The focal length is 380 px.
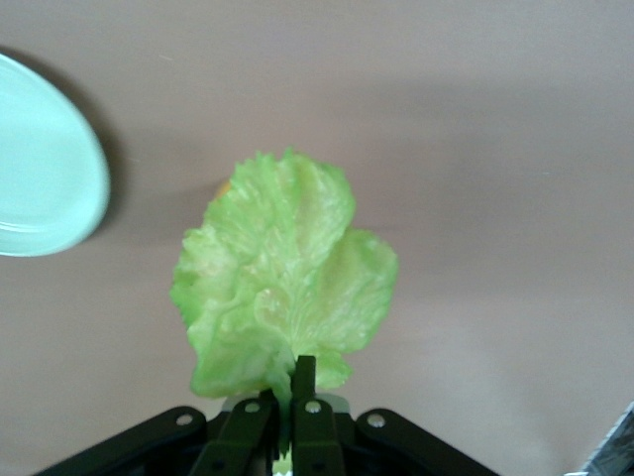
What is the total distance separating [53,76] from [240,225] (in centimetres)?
31.1

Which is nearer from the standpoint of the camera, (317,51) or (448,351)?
(317,51)

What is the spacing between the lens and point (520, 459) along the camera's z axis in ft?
2.485

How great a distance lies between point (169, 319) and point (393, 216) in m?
0.305

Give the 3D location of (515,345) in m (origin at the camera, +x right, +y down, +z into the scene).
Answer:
(0.297, 0.161, 0.577)

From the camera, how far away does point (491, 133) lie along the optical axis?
399 mm

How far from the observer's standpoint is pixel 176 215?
0.411 m

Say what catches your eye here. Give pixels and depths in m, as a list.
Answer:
- ruffled green lettuce leaf [282,288]: 0.143 m
- mint-green plate [45,169]: 0.365 m

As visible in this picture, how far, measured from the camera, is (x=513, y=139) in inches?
15.93

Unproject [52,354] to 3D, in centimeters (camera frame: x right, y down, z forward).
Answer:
(-34.6, 14.9, 49.3)

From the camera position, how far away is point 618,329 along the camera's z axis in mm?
584

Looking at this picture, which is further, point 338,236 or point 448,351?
point 448,351

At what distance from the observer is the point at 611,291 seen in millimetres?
539

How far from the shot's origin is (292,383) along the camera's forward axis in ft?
0.447

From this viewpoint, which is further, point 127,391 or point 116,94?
point 127,391

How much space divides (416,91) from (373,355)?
0.362m

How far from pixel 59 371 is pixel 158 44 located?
443mm

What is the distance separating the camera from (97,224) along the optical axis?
0.406 metres
